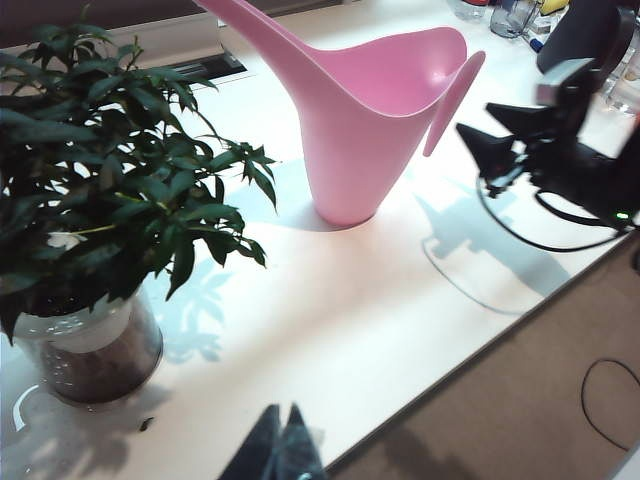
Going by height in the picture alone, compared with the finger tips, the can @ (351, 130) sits higher.
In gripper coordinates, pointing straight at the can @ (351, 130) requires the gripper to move down.
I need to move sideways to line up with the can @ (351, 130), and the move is 3 cm to the right.
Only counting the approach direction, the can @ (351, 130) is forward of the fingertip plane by 37 cm.
